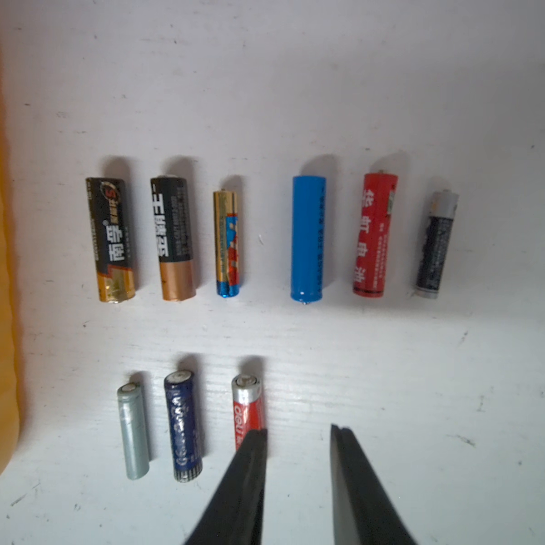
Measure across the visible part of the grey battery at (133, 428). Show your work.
Real size ≈ 4.5 cm
Endpoints: (128, 383), (139, 478)
Size in the image = √((139 - 128)² + (478 - 383)²) = 96 px
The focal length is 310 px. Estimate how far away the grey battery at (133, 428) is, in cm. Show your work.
Depth = focal length · real size / size in the image = 310 · 4.5 / 96 = 14.5 cm
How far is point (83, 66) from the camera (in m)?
0.125
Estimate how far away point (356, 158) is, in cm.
12.9
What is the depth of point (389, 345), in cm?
14.3
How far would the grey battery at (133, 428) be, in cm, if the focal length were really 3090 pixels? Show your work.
Depth = focal length · real size / size in the image = 3090 · 4.5 / 96 = 144.8 cm
